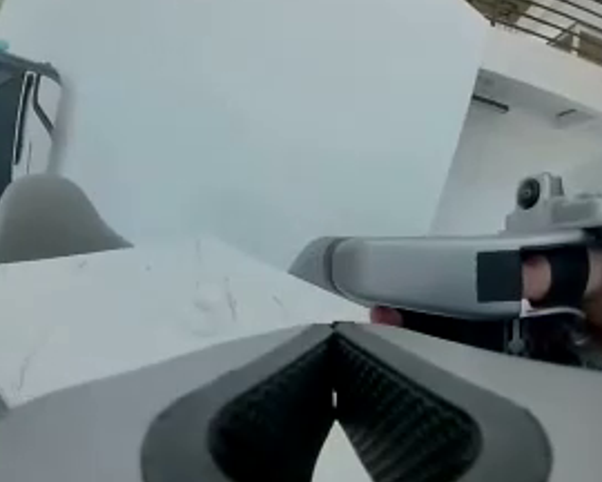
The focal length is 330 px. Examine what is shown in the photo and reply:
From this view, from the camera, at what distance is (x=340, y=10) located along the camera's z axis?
1.46 metres

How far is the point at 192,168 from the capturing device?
1.84 metres

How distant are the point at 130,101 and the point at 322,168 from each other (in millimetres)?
1285

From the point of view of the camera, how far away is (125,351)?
457 millimetres

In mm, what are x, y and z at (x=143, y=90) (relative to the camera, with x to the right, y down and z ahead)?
(-983, -874, 1817)

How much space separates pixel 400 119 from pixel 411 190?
0.36 metres

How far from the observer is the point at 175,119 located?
5.915ft

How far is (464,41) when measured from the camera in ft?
4.47

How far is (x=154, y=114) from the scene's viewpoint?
183.0 cm

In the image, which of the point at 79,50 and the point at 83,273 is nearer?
the point at 83,273

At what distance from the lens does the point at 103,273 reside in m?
0.62

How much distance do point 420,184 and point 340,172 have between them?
0.41m

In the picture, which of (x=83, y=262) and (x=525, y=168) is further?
(x=525, y=168)

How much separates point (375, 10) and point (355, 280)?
177.6cm

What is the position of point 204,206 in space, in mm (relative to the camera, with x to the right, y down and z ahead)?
(-546, -181, 1868)

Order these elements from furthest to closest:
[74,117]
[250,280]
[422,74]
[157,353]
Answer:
[74,117]
[422,74]
[250,280]
[157,353]

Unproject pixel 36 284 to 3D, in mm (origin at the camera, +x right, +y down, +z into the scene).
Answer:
(-430, 92, 494)

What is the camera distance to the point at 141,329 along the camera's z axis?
0.52 metres

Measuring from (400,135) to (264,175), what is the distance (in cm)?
73.5

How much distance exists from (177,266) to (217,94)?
1293 mm

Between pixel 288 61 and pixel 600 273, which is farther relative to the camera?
pixel 288 61

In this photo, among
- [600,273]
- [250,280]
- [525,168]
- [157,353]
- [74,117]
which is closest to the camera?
[600,273]

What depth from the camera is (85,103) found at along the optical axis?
1941 millimetres
